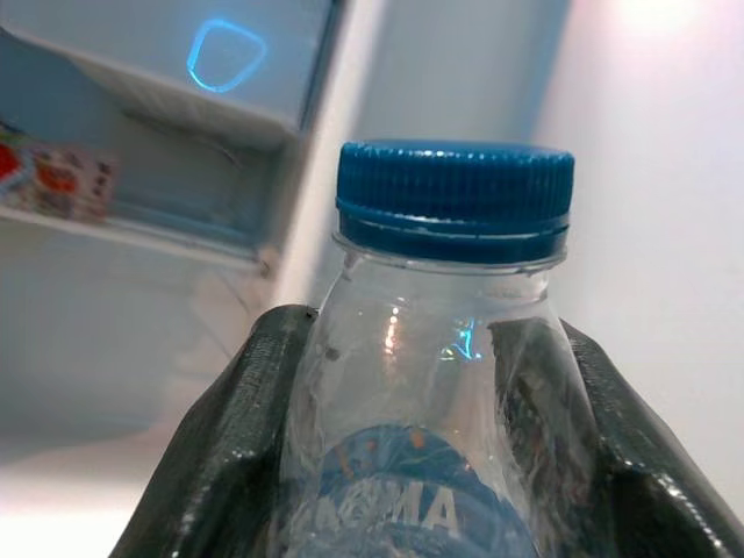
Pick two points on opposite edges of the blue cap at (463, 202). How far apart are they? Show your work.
Physical size ≈ 3.3 cm
Edge pixels: (337, 195), (568, 208)
Size in the image = √((568 − 337)² + (208 − 195)²) = 231 px
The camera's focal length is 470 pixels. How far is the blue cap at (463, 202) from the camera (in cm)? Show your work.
Depth = focal length × physical size ÷ size in the image = 470 × 3.3 ÷ 231 = 6.7 cm
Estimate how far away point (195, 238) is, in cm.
41.6
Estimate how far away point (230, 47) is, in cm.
30.8
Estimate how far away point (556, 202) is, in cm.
6.3
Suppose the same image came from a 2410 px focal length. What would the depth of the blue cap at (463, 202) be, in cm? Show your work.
Depth = focal length × physical size ÷ size in the image = 2410 × 3.3 ÷ 231 = 34.4 cm
